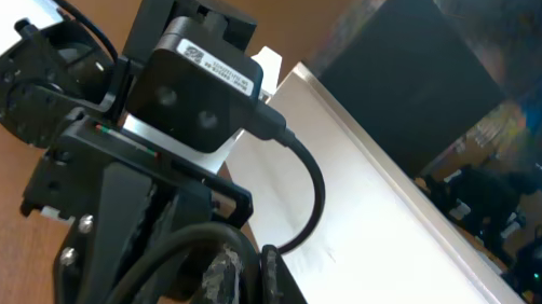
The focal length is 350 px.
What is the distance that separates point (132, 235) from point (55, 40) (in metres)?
0.156

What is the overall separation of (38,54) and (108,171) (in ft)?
0.354

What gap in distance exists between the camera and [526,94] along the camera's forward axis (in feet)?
10.392

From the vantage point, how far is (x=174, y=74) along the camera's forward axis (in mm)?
132

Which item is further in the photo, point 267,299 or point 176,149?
point 176,149

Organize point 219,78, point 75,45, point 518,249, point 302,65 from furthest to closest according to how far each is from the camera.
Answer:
point 518,249, point 302,65, point 75,45, point 219,78

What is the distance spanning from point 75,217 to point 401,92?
1.262 meters

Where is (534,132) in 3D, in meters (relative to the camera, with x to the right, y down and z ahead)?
(2.236, -0.172, 3.044)

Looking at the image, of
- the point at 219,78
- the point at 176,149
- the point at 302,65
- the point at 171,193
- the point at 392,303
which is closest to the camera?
the point at 219,78

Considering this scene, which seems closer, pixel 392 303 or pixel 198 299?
pixel 198 299

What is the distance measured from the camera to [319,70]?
1.082 m

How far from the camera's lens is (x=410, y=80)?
49.15 inches

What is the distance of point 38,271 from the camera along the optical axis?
1.624 ft

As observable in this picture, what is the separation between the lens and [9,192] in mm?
549

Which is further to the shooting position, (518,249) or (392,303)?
(518,249)

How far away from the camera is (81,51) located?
0.765 ft

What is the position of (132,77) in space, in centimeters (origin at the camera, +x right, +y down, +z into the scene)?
(-9.1, -4.9, 22.3)

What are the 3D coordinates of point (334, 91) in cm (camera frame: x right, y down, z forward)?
(20.5, -20.0, 114.9)

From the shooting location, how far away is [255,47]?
0.954 meters

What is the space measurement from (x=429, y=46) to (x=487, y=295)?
2.867 ft

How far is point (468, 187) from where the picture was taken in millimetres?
3315

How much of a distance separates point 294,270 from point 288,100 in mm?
472

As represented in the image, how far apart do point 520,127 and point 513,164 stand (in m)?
0.332
